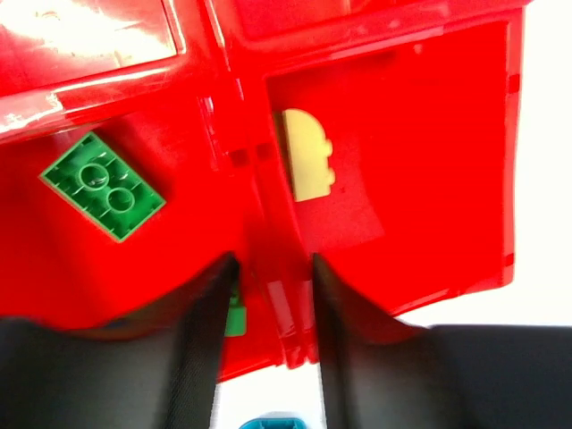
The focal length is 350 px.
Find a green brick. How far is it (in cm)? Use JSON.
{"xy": [90, 176], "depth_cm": 17.4}
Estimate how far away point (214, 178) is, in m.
0.20
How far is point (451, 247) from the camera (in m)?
0.21
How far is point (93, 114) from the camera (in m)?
0.10
